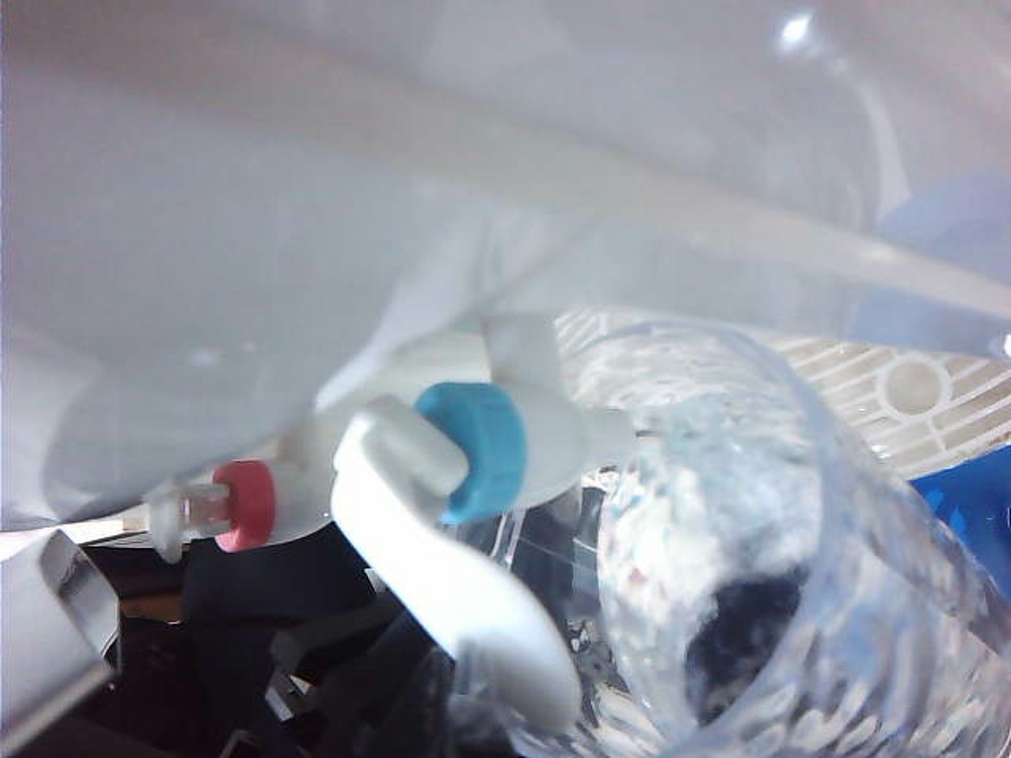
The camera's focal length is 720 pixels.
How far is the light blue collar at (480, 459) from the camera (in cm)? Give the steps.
Actual span ≈ 2.4 cm
Edges: (460, 382), (494, 514)
Span in pixels = sqrt((494 - 460)^2 + (514 - 382)^2) = 136 px
Depth = focal length * actual span / span in pixels = 720 * 2.4 / 136 = 12.7 cm
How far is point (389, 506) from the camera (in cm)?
10.6
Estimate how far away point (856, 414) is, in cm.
26.9
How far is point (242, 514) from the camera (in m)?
0.199
